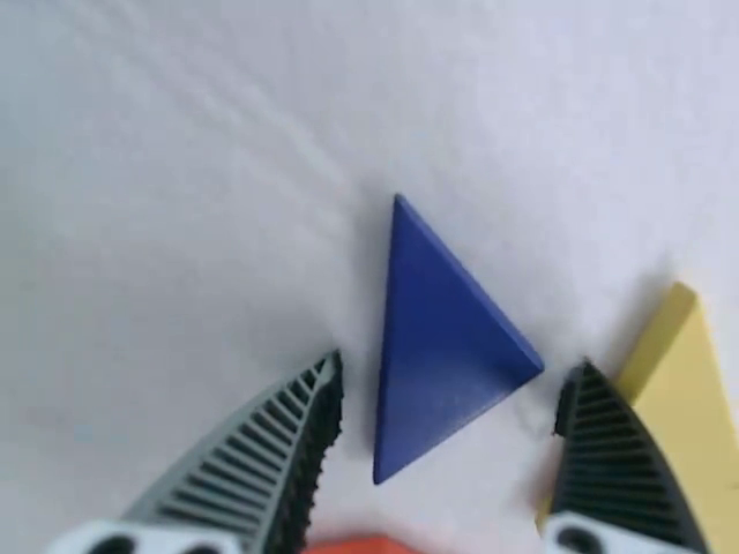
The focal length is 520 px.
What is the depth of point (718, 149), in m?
0.104
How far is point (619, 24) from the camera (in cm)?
9.7
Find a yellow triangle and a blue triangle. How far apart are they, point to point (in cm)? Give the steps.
Yellow triangle: pixel (694, 404), depth ≈ 11.5 cm
Blue triangle: pixel (446, 341), depth ≈ 11.1 cm
Gap in the image plane ≈ 5.7 cm
Depth gap = 11.5 − 11.1 = 0.4 cm
Distance = √(gap in the image plane² + depth gap²) = √(5.7² + 0.4²) = 5.7 cm
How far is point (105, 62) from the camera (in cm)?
9.9
